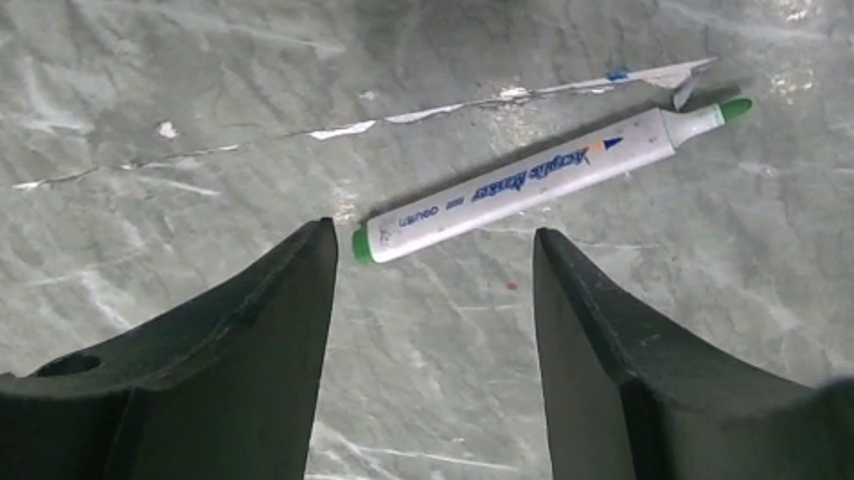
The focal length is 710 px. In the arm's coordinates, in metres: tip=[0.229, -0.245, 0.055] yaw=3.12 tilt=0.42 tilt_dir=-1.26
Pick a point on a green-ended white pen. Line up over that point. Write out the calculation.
Green-ended white pen: at (648, 137)
Going straight down, the gripper lands at: (468, 146)
Error right in the image ~ 0.046 m
Error up in the image ~ 0.010 m
Image right, in the arm's axes = (cos(yaw), sin(yaw)) = (cos(3.12), sin(3.12)) = (-1.000, 0.022)
Image up, in the arm's axes = (-sin(yaw), cos(yaw)) = (-0.022, -1.000)
Move = error right * image right + error up * image up = 0.046 * (-1.000, 0.022) + 0.010 * (-0.022, -1.000) = (-0.046, -0.009) m
New position = tip + move = (0.229, -0.245) + (-0.046, -0.009) = (0.183, -0.254) m
Length of the move = sqrt((-0.046)**2 + (-0.009)**2) = 0.047 m
Lined up already (within 0.02 m)? 0.047 >= 0.02, so no
